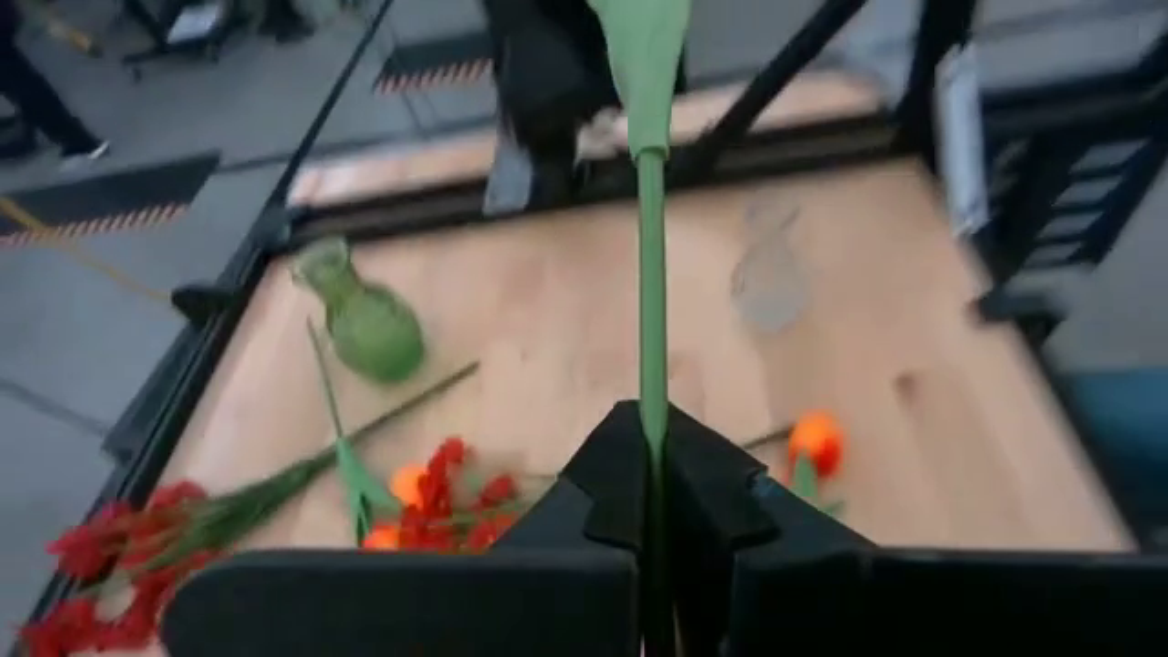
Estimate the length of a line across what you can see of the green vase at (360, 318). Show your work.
Real span: about 13.7 cm
Endpoints: (297, 255), (413, 371)
Span in the image = sqrt((413 - 297)^2 + (371 - 255)^2) = 164 px
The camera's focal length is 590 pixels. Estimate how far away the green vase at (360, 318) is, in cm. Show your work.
Distance = focal length * real span / span in the image = 590 * 13.7 / 164 = 49.3 cm
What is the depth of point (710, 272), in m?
0.541
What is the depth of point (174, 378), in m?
0.586
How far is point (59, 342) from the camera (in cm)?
222.2
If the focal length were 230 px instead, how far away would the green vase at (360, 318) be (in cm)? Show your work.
Distance = focal length * real span / span in the image = 230 * 13.7 / 164 = 19.2 cm
